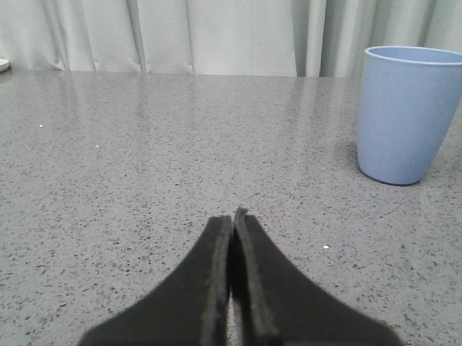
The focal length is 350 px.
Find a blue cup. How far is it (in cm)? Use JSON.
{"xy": [411, 84], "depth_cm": 25.6}
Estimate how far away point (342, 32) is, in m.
0.661
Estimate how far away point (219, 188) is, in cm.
29.4
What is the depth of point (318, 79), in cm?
64.9
